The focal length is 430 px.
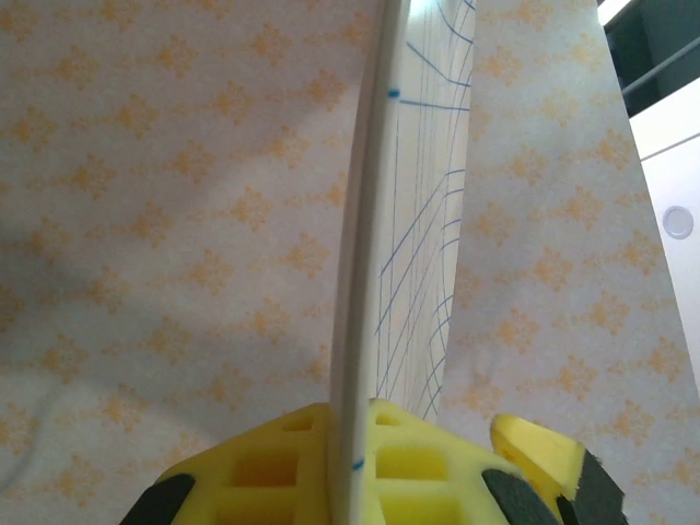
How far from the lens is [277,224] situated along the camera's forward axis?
54.3 centimetres

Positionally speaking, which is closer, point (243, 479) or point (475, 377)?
point (243, 479)

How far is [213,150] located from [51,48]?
240 millimetres

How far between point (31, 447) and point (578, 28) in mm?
882

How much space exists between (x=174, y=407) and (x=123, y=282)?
16.3 centimetres

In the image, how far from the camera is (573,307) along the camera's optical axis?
21.86 inches

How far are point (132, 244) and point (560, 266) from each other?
0.544 meters

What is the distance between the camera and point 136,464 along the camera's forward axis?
0.502m

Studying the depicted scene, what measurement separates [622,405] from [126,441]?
618mm

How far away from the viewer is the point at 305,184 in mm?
551

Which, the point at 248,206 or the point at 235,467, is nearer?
the point at 235,467

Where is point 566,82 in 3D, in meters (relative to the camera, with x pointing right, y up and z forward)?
(0.304, 0.249, 0.586)

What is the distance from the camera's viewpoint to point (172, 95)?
547mm

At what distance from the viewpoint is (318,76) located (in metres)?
0.567

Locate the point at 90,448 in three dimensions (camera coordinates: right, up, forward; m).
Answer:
(-0.298, -0.217, 0.499)

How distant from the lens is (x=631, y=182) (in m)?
0.574

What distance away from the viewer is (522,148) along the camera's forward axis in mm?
573

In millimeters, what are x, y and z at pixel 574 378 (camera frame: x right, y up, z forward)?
(295, -148, 548)

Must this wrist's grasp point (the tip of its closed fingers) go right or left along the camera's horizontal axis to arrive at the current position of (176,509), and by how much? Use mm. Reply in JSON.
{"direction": "left", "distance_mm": 23}

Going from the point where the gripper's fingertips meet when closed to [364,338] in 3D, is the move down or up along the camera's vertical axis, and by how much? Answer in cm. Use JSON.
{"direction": "up", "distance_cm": 2.4}

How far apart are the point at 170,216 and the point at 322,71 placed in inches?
10.73

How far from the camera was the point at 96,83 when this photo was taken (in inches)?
21.22

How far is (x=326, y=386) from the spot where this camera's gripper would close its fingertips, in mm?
450

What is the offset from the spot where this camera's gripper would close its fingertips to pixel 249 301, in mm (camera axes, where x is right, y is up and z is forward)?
(-118, -12, 438)

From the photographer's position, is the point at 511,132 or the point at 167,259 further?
the point at 511,132
